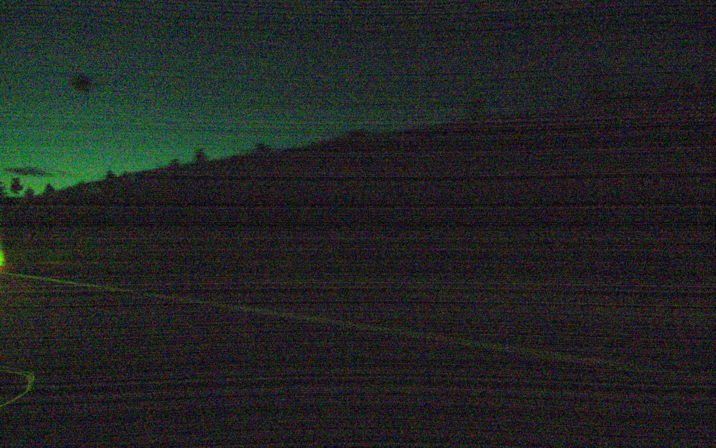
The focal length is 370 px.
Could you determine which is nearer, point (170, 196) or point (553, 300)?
point (553, 300)

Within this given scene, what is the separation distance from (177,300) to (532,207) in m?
12.8

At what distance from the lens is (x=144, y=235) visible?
85.7 feet

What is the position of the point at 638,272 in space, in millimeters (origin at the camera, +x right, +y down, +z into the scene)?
(7492, 1077, 9775)

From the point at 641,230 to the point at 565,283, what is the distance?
3.89 meters

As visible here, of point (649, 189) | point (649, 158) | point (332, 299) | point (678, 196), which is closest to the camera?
point (332, 299)

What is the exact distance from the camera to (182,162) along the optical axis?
6050 cm

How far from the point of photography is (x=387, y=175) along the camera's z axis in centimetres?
2149

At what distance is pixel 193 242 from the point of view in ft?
73.2

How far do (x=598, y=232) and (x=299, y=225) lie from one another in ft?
44.8

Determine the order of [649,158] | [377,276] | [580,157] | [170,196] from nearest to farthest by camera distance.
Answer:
[377,276], [649,158], [580,157], [170,196]

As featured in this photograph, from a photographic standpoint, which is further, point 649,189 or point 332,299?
point 649,189

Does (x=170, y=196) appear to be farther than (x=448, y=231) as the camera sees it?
Yes

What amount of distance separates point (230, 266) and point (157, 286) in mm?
4442

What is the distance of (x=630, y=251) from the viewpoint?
10673 millimetres

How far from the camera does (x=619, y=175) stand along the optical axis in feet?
48.8

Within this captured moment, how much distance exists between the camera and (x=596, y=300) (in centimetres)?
778

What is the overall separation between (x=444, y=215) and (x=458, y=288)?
7.31 meters

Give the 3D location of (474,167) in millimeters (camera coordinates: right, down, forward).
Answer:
(6214, -3250, 19517)

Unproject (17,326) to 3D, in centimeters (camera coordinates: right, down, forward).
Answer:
(-557, 151, 598)

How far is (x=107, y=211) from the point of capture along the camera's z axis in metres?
35.3

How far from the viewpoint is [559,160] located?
17436mm

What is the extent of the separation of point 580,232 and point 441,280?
5256 millimetres
